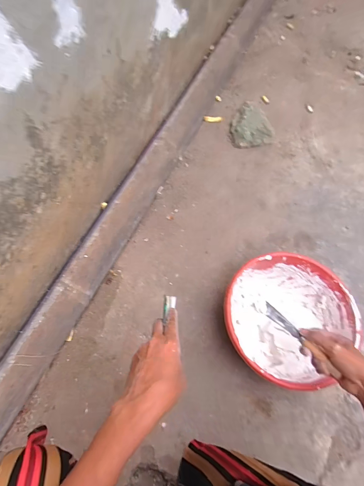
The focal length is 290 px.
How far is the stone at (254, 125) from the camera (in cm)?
82.6
